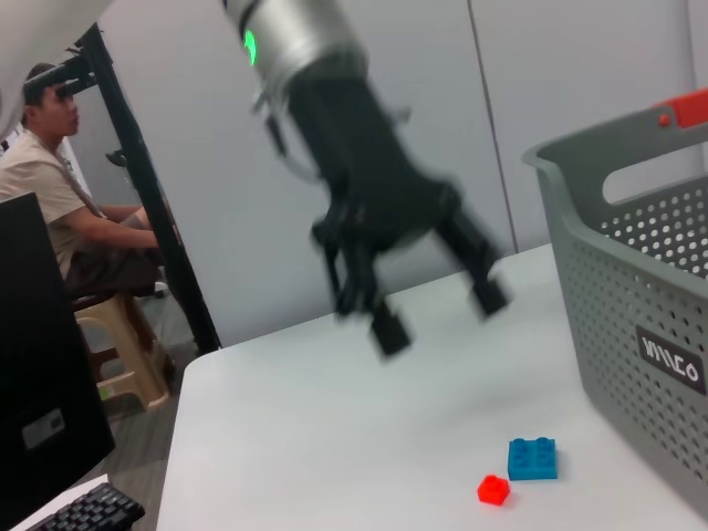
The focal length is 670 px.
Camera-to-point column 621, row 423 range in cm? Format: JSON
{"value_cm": 44.2}

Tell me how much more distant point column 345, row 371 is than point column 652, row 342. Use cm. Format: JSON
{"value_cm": 30.0}

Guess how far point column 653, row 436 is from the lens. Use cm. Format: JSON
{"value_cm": 40.0}

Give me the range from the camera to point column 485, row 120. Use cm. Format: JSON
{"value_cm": 78.2}

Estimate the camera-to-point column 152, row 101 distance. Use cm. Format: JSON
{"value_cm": 74.5}

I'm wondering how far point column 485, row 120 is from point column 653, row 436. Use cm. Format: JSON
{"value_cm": 47.0}

